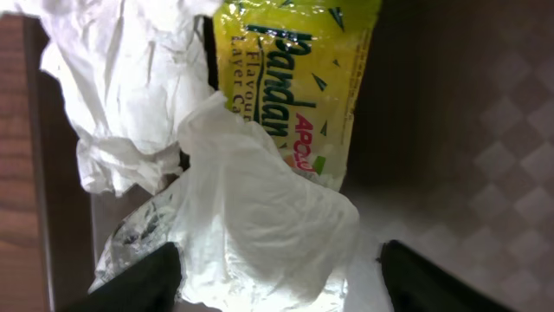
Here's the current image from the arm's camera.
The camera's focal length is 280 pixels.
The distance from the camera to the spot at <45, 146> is 13.5cm.
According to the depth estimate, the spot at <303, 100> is 10.2cm from the camera.
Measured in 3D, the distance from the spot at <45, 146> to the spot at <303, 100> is 12.7cm.
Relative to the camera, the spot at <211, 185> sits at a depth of 8.8cm.
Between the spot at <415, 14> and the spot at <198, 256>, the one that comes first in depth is the spot at <198, 256>.
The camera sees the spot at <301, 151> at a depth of 10.5cm.
